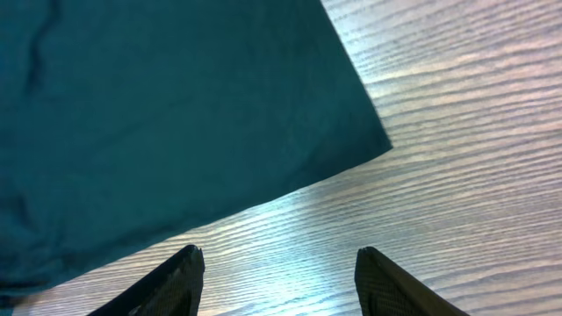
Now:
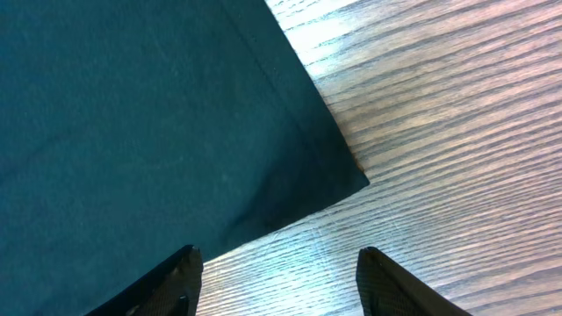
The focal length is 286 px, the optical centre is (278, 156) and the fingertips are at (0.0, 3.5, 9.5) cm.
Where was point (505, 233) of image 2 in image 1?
[474, 242]
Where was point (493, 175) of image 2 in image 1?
[467, 200]
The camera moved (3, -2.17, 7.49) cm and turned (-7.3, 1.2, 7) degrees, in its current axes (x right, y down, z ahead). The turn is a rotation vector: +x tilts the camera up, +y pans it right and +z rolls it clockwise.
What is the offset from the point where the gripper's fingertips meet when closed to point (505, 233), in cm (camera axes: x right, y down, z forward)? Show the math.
In image 1: (474, 242)
Lens distortion: small
Corrected for the turn = (474, 242) rotated by (7.3, -1.2, -7) degrees = (467, 180)
Parallax in y = 180 − 233 = -53 px
Pixels from centre = 180 − 156 = 24 px
Depth = (focal length × move down − pixels from centre × move ahead) ÷ parallax = (286 × (-2.17) − 24 × 7.49) ÷ (-53) = (-620.62 − 179.76) ÷ (-53) = -800.38 ÷ (-53) = 15.1 cm
Right of the camera ≈ 12.2 cm
Down from the camera ≈ 4.1 cm
From the fingertips = (right, down, depth) − fingertips = (12.2, 4.1, 15.1) − (0.0, 3.5, 9.5) = (12.2, 0.6, 5.6) cm
Between the fingers? no
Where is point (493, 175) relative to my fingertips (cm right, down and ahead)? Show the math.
In image 1: (467, 200)
Lens distortion: small
Corrected for the turn = (467, 200) rotated by (7.3, -1.2, -7) degrees = (459, 141)
Parallax in x = 459 − 493 = -34 px
Pixels from centre = 459 − 278 = 181 px
Depth = (focal length × move right − pixels from centre × move ahead) ÷ parallax = (286 × 3 − 181 × 7.49) ÷ (-34) = (858 − 1355.69) ÷ (-34) = -497.69 ÷ (-34) = 14.6 cm
Right of the camera ≈ 11.1 cm
Down from the camera ≈ 1.0 cm
From the fingertips = (right, down, depth) − fingertips = (11.1, 1.0, 14.6) − (0.0, 3.5, 9.5) = (11.1, -2.5, 5.1) cm
Between the fingers? no
